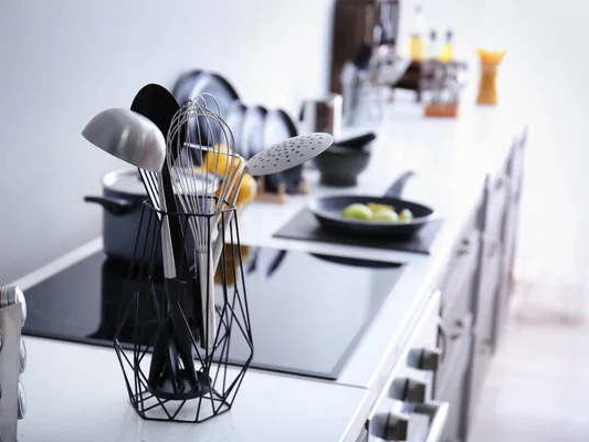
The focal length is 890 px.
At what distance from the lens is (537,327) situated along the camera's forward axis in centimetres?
357

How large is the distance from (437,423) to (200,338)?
23.0 inches

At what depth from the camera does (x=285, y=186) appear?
78.5 inches

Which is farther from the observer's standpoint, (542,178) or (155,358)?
(542,178)

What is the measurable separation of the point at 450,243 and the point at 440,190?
43cm

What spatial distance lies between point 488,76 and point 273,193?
150cm

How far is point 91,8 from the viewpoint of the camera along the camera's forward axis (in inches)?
59.9

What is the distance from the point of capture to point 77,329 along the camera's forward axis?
1.17 meters

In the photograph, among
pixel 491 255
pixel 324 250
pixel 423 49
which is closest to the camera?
pixel 324 250

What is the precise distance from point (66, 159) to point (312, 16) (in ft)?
5.05

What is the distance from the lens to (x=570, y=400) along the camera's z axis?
2973mm

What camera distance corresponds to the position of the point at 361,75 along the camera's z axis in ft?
9.57

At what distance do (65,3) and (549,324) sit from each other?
2693mm

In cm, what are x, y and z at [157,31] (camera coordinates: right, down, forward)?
(-27, -38, 178)

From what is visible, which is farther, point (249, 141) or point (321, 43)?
point (321, 43)

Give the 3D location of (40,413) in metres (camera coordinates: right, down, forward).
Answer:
(-0.27, 0.20, 0.93)

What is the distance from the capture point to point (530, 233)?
396cm

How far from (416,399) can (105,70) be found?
0.80m

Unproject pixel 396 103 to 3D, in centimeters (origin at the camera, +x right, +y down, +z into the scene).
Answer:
(39, -45, 344)

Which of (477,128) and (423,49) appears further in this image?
(423,49)

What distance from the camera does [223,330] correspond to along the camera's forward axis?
47.0 inches

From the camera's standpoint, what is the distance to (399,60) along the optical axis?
9.95 ft

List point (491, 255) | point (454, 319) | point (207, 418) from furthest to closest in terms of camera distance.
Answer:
point (491, 255)
point (454, 319)
point (207, 418)
